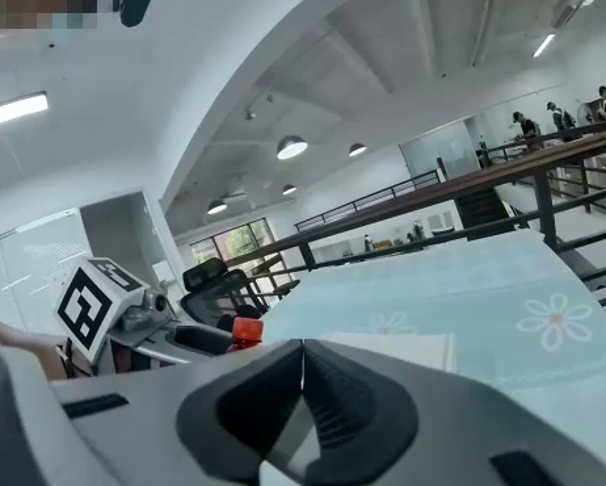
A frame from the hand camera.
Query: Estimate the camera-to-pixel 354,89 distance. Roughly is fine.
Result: Approximately 4.1 meters
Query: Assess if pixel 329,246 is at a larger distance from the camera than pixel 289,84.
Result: Yes
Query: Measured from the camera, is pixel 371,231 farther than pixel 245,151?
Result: Yes
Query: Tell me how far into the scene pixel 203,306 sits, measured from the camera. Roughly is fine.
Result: Approximately 1.3 meters
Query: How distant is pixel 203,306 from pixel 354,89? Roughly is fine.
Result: Approximately 5.4 meters
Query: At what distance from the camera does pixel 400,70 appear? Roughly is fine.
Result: Approximately 3.6 meters
